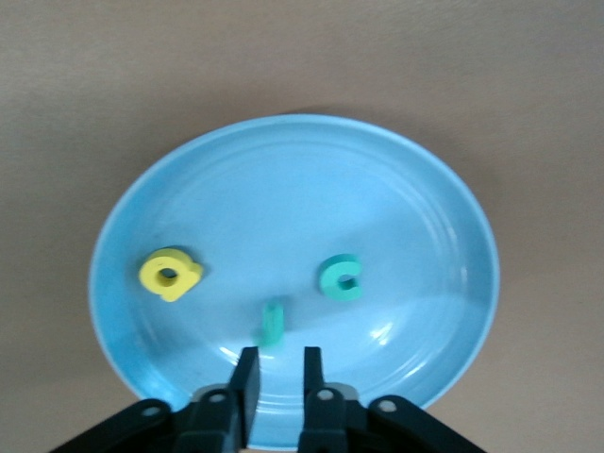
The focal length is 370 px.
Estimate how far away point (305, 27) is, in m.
0.15
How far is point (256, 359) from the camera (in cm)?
15.0
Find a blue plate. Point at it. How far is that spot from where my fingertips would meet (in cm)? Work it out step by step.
Where the fingertips would meet: at (281, 368), depth ≈ 16.4 cm
Blue plate: at (283, 170), depth ≈ 16.6 cm
Forward = object depth − fingertip depth = 16.6 − 16.4 = 0.2 cm
Right of the fingertips ≈ 0.1 cm
Down from the fingertips ≈ -9.0 cm
Total distance = √(forward² + right² + down²) = √(0.2² + 0.1² + (-9.0)²) = 9.0 cm
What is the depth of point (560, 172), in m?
0.18
